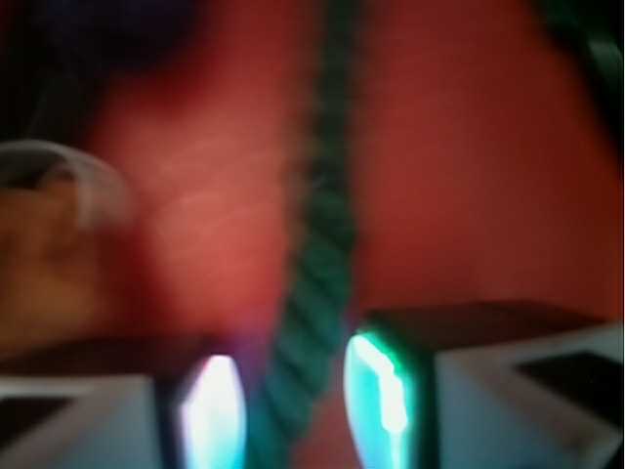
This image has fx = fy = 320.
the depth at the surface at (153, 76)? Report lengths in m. 0.068
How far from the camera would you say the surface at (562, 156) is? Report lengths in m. 0.063
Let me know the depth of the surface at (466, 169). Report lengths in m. 0.064
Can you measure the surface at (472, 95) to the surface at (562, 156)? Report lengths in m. 0.023
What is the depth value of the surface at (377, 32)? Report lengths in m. 0.066
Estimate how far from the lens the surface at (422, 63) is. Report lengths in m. 0.065
